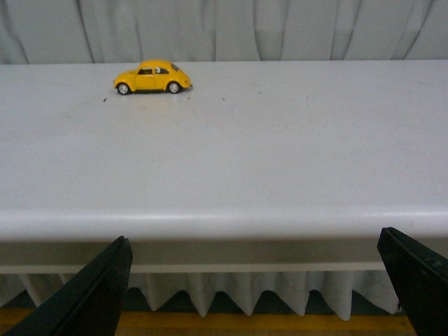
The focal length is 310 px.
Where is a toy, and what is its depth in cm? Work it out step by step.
Location: (153, 74)
Endpoints: (116, 78), (188, 75)
Span in the image = √((188 - 116)² + (78 - 75)²) = 72 px
Actual span ≈ 11.1 cm
Depth = focal length · actual span / span in the image = 310 · 11.1 / 72 = 47.8 cm
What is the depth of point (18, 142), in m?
0.372
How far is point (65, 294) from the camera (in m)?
0.074
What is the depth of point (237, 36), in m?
0.597
